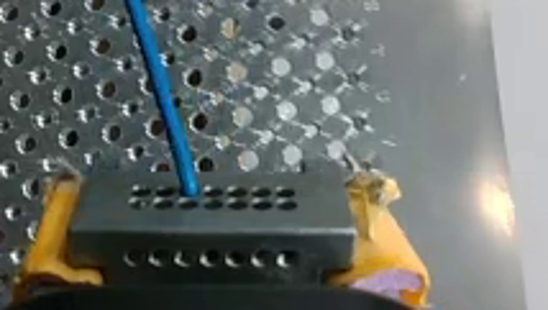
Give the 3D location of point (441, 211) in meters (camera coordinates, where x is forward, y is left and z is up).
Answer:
(0.362, -0.077, -0.026)

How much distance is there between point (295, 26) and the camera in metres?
0.359

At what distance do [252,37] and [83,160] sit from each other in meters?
0.097

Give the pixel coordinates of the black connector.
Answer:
(208, 244)

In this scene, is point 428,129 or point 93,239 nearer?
point 93,239

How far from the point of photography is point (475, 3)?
365mm

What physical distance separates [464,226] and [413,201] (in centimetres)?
2.6

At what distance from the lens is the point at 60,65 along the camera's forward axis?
354 mm

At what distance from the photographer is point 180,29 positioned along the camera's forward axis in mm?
357

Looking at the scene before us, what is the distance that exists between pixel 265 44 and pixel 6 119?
126 millimetres

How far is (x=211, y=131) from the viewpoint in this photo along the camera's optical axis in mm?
360

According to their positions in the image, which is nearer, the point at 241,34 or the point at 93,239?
the point at 93,239

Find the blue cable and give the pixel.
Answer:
(149, 37)

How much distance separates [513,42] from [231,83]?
0.132m

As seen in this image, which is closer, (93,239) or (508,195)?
(93,239)

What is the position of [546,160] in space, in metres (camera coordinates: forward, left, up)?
(0.371, -0.126, -0.003)

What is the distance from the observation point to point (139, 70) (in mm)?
356

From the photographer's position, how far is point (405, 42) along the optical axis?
0.362 meters

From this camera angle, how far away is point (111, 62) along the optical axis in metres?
0.354
